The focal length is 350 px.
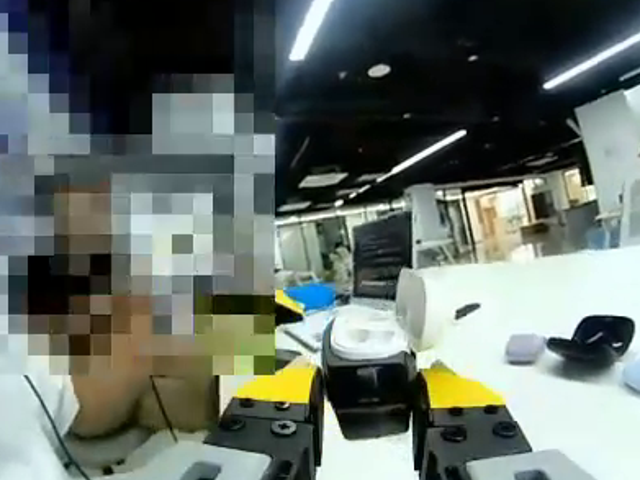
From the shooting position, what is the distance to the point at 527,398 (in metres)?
0.281

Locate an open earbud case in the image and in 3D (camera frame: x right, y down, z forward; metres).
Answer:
[364, 357], at (0.012, 0.035, 0.097)

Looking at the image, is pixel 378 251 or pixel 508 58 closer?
pixel 378 251

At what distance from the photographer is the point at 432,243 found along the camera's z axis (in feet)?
16.970

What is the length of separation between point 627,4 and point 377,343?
369.7 cm

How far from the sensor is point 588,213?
4.247 m

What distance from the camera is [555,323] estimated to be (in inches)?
17.88

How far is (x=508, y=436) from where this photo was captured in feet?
0.204

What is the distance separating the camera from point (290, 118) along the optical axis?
153.27 inches

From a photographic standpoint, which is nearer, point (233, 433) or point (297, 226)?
point (233, 433)

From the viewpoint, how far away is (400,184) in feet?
17.733

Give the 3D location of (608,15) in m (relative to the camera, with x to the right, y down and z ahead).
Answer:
(2.588, -2.048, 1.825)

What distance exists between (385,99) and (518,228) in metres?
2.988

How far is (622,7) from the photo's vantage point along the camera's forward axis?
164.5 centimetres

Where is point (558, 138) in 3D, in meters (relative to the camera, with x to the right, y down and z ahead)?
(3.941, -1.645, 4.570)

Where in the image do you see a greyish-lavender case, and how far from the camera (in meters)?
[522,346], 0.366 meters

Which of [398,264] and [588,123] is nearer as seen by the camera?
[398,264]

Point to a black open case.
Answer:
(593,339)

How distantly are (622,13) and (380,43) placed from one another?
97.25 inches

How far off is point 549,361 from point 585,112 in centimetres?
566.3
